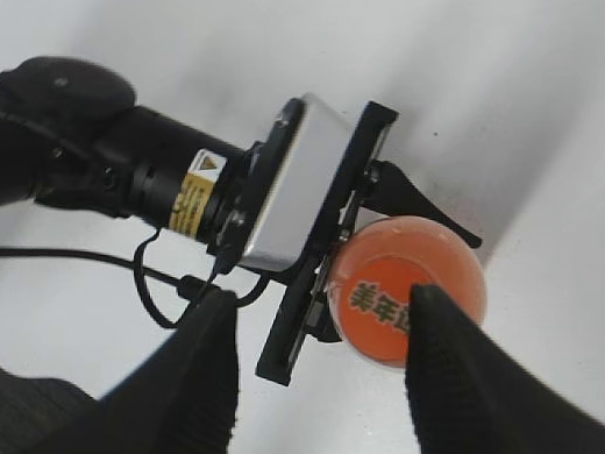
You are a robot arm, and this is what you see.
Q1. Camera-to-spot at pixel (424, 32) range? Write numbers in words.
A1. Fifteen inches.

Q2. I want to know how far the spot at pixel (559, 200) is from the spot at pixel (555, 309). Write numbers in words.
A2. Three inches.

Q3. For the spot at pixel (555, 309) and the spot at pixel (397, 226), which is farther from the camera?
A3. The spot at pixel (555, 309).

